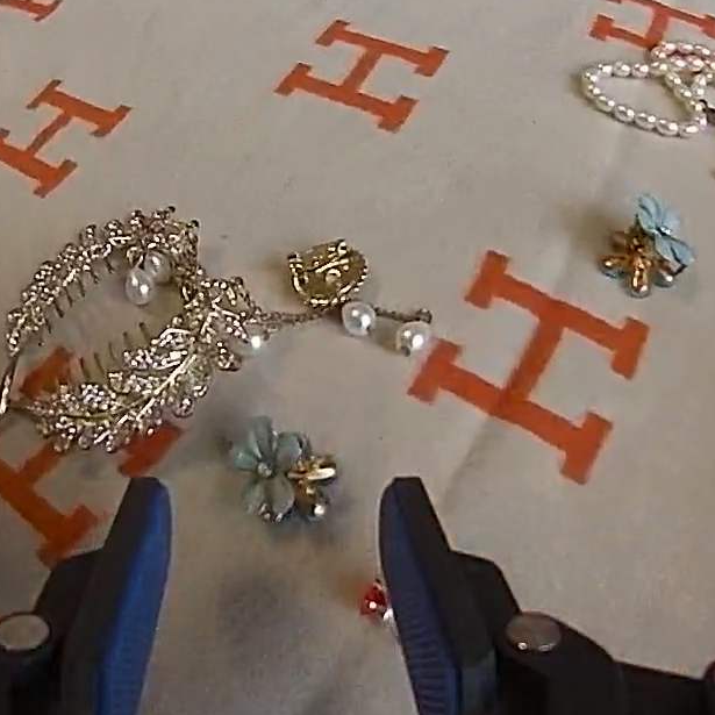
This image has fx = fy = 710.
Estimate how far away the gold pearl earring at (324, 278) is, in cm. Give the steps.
Real span: about 1.9 cm
Opposite edges: (292, 289), (366, 264)
Apparent span = sqrt((366 - 292)^2 + (289 - 264)^2) = 78 px
Depth = focal length * real span / apparent span = 710 * 1.9 / 78 = 17.3 cm
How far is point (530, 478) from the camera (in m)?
0.141
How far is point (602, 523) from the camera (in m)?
0.132
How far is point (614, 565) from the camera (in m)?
0.127
